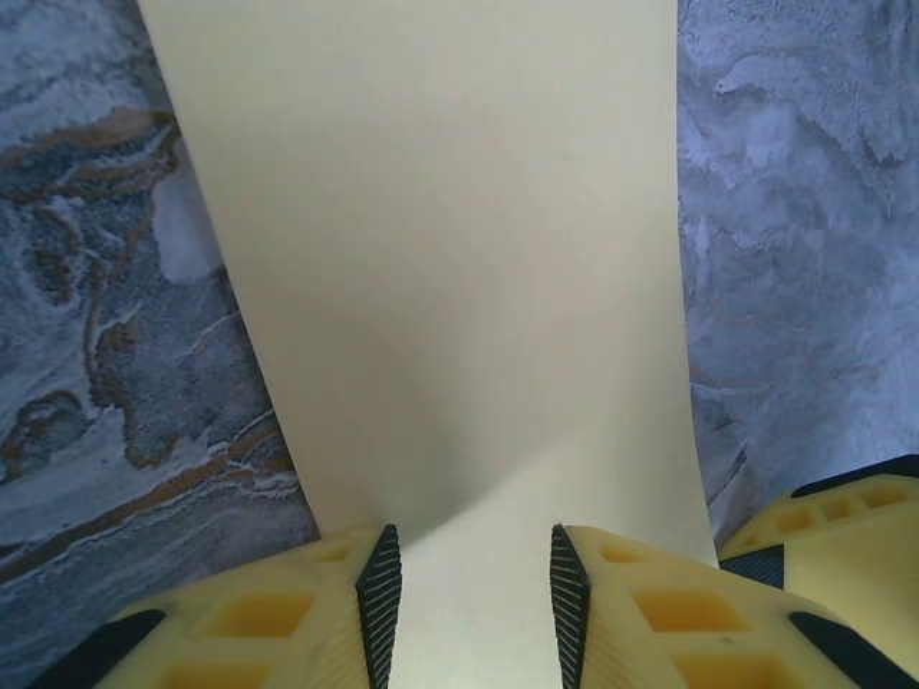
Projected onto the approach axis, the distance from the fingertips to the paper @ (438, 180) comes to 0.02 m.
